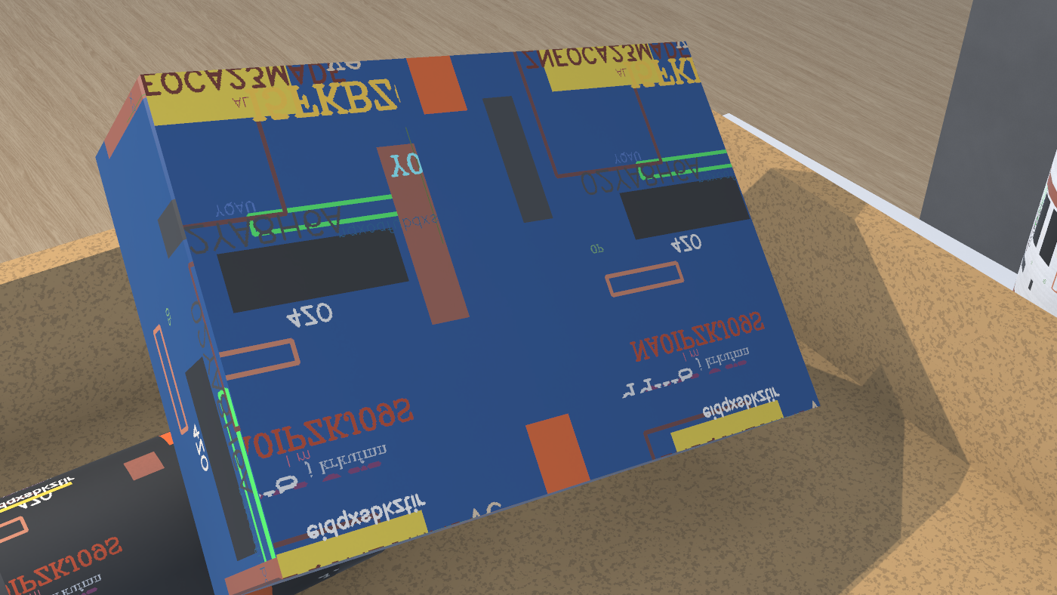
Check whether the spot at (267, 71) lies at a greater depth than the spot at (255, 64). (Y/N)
N
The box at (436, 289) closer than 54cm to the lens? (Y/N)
Y
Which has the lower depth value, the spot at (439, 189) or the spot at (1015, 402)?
the spot at (439, 189)
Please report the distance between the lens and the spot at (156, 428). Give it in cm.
roughly 48.5cm
